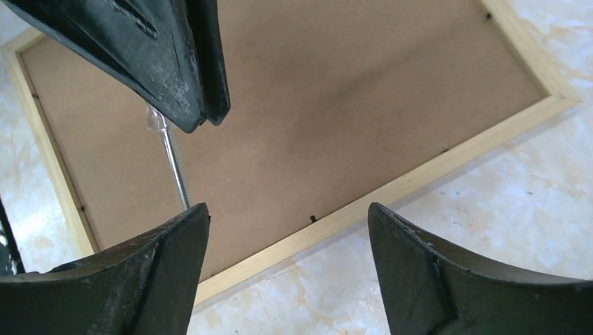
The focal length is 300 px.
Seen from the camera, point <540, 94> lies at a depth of 244 millimeters.
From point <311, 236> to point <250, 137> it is 103 millimeters.
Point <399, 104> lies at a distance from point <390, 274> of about 183 millimeters.
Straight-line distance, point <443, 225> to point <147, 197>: 267 millimeters.
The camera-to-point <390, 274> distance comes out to 113 millimeters.
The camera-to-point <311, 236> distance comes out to 252 millimeters.
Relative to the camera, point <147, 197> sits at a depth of 287 millimeters.
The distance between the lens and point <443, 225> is 250 millimeters.
